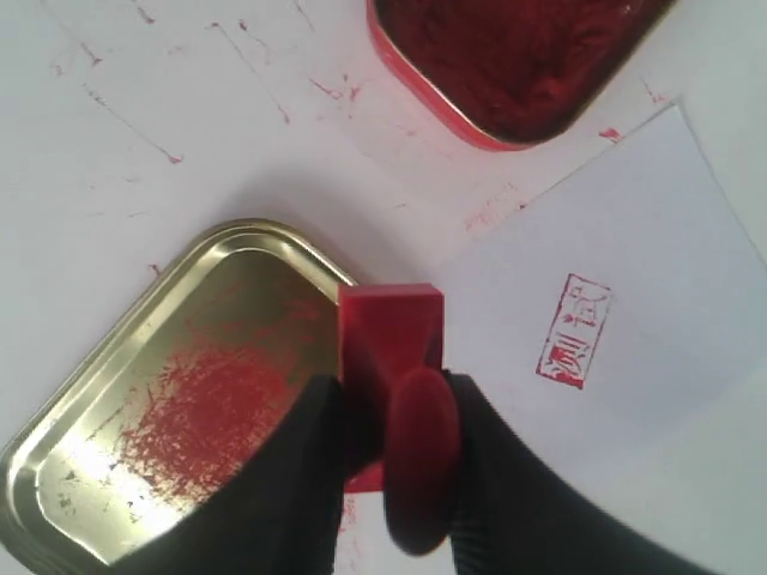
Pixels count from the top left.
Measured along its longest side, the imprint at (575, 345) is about 40 millimetres.
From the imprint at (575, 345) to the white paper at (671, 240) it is 56 millimetres.
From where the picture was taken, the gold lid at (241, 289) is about 202 millimetres away.
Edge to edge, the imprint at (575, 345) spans 19 millimetres.
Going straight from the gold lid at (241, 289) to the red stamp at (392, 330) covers 98 millimetres.
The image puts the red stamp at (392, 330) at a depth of 117 millimetres.
